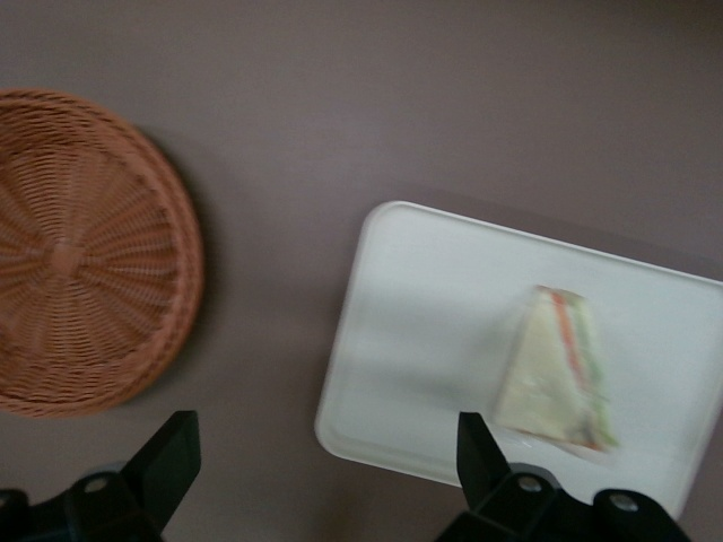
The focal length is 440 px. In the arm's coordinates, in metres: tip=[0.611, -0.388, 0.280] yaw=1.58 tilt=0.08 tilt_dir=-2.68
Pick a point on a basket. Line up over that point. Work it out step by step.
Basket: at (102, 254)
Spot straight below the gripper: (360, 304)
Offset right in the picture ≈ -0.252 m
Offset up in the picture ≈ 0.053 m
Picture right, in the arm's axes = (cos(yaw), sin(yaw)) = (cos(1.58), sin(1.58)) = (-0.009, 1.000)
Picture up, in the arm's axes = (-sin(yaw), cos(yaw)) = (-1.000, -0.009)
Move = offset right × picture right + offset up × picture up = -0.252 × (-0.009, 1.000) + 0.053 × (-1.000, -0.009) = (-0.051, -0.252) m
New position = tip + move = (0.611, -0.388) + (-0.051, -0.252) = (0.560, -0.640) m
Length of the move = √((-0.051)² + (-0.252)²) = 0.257 m
Lined up before moving (within 0.02 m)? 0.257 ≥ 0.02, so no
